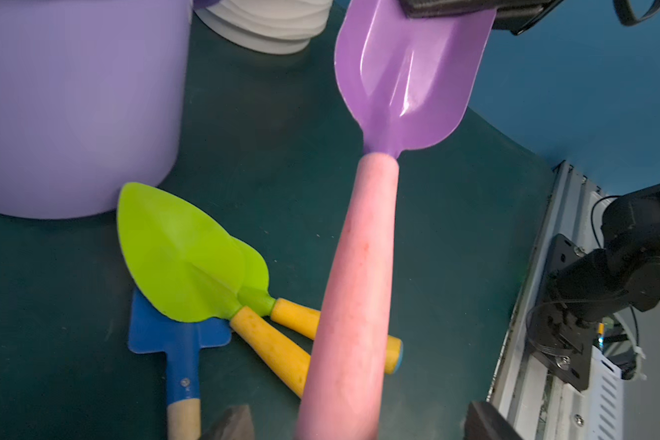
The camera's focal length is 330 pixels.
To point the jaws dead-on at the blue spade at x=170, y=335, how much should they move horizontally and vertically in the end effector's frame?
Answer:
4.7 inches to the left; 2.8 inches down
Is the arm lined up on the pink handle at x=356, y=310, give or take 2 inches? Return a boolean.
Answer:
true
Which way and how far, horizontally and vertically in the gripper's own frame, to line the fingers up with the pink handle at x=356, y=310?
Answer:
0.1 inches to the left; 0.9 inches up
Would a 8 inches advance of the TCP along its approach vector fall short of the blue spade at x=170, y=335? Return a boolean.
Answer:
false
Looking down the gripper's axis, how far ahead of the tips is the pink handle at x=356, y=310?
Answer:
0.4 inches
